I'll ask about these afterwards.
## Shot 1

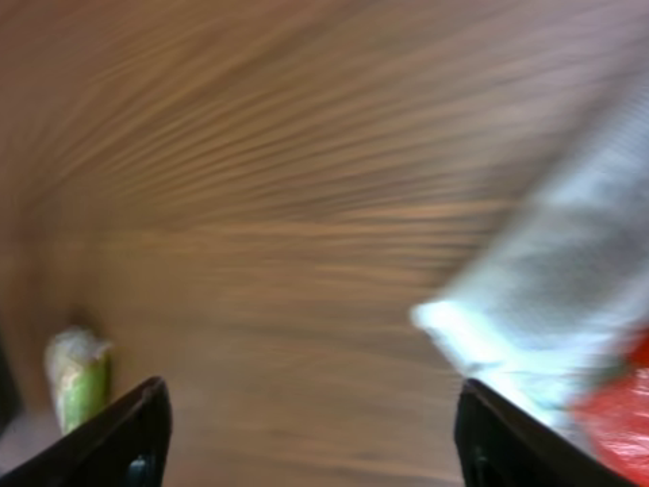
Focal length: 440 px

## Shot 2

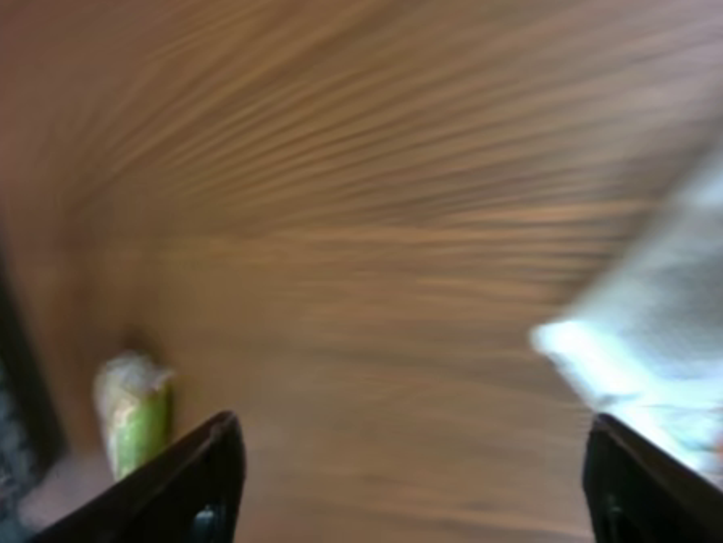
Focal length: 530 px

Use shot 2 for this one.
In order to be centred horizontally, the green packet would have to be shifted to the right.
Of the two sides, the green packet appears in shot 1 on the left.
